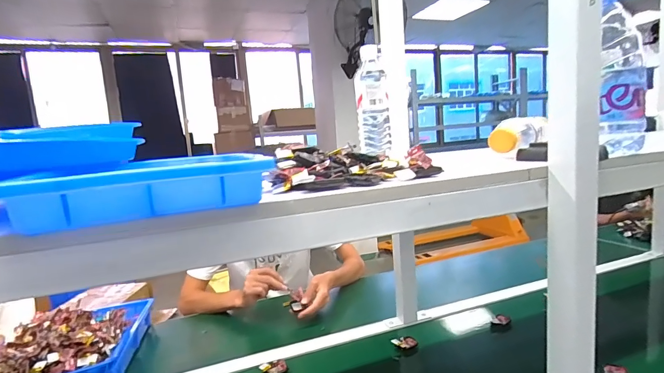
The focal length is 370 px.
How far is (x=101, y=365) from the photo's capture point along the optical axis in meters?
0.674

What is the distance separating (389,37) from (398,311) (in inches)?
25.33

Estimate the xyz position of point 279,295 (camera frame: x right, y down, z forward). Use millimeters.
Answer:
(-169, 354, 1197)

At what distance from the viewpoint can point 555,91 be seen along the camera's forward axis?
466 mm

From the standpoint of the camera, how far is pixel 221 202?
1.110 ft

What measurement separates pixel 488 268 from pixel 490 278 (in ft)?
0.114

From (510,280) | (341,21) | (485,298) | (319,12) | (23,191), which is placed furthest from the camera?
(319,12)

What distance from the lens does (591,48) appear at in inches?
16.62

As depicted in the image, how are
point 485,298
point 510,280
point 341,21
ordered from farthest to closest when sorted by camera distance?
point 341,21 → point 510,280 → point 485,298

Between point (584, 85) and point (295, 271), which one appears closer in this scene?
point (584, 85)

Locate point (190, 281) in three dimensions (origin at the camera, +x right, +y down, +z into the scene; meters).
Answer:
(-0.413, 0.278, 1.082)

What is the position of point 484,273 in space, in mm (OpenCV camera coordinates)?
(499, 285, 1208)

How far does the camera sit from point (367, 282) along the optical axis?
114.2 cm

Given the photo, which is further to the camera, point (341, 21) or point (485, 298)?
point (341, 21)

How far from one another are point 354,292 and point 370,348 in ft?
1.083

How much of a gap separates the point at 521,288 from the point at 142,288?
227.6 centimetres

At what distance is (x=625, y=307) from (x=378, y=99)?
4.126ft

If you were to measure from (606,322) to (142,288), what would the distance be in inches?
94.95

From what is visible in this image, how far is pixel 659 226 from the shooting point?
1.129m

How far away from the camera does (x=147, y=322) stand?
950 mm

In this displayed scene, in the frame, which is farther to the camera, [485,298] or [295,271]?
[295,271]

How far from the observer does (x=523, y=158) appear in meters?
0.544

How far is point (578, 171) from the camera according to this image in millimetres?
446
